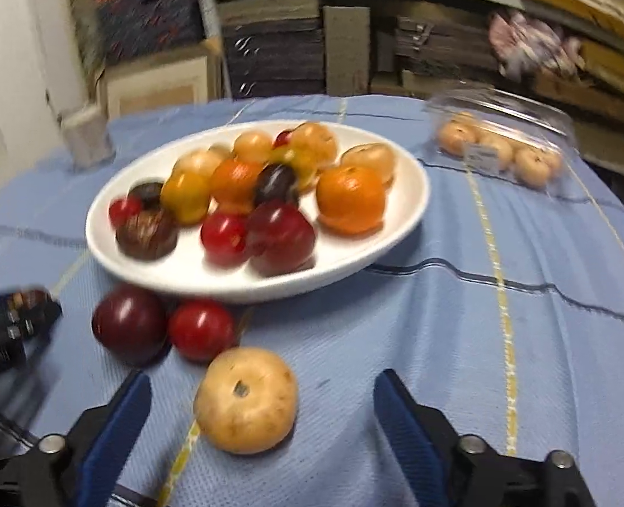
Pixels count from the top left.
Q: Checking: how far is the surface at 34,360 from my camera right now?
A: 158 mm or so.
Q: What's the camera depth reading for the surface at 282,25?
A: Maybe 1095 mm.
Q: Roughly how far is the surface at 34,360 from the surface at 282,25 in the actual scene?
A: Estimated: 1326 mm.
